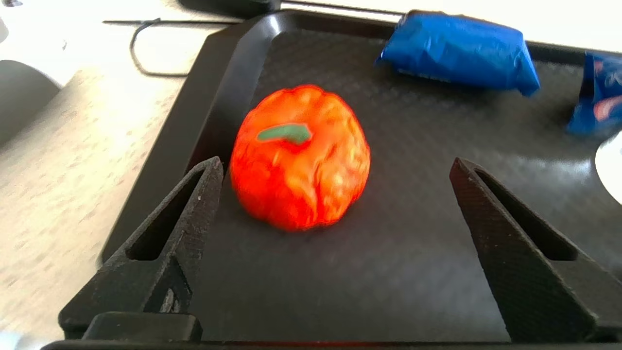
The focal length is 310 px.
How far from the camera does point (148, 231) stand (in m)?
0.088

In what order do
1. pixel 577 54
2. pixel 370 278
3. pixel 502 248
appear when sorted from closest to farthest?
pixel 502 248 < pixel 370 278 < pixel 577 54

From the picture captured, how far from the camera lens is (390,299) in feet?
0.593

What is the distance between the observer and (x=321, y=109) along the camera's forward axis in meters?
0.181

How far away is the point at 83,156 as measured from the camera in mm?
239

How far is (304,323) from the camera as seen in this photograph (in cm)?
17.2

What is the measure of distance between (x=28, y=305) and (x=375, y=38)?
1.083 ft

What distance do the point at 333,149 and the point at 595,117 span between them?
207 mm

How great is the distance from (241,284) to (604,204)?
0.247m

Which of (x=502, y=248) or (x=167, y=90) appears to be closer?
(x=502, y=248)

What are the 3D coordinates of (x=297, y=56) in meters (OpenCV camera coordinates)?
(-0.012, -0.109, 0.287)

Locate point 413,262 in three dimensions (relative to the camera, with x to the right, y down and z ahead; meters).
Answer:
(0.063, 0.053, 0.192)

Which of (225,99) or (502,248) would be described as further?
(225,99)

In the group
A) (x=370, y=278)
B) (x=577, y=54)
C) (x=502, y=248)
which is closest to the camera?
(x=502, y=248)

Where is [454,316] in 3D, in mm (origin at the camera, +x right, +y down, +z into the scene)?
(81, 80, 178)

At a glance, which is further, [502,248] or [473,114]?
[473,114]

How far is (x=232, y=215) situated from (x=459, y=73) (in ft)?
0.670

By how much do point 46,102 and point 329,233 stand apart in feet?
0.759

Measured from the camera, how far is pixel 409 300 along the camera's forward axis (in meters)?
0.181

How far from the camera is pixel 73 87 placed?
0.270 m

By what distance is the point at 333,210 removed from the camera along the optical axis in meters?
0.172

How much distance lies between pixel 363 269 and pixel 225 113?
5.82 inches

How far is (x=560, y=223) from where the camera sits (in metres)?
0.206
